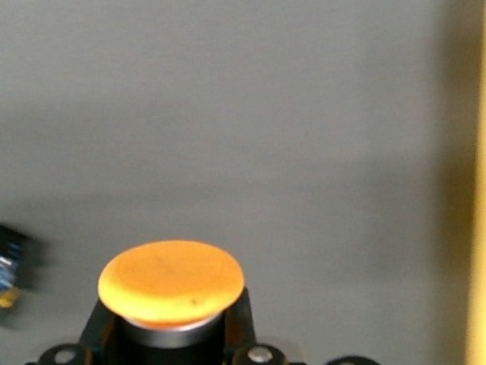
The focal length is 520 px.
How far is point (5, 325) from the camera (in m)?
0.36
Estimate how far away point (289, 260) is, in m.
0.33
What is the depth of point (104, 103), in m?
0.30
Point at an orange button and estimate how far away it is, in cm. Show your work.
Pixel: (172, 283)
Endpoints: (100, 295), (241, 272)
Apparent size = √((241 - 100)² + (295 - 272)²) = 143 px
True size ≈ 3.9 cm
Distance = focal length · true size / apparent size = 520 · 3.9 / 143 = 14.2 cm
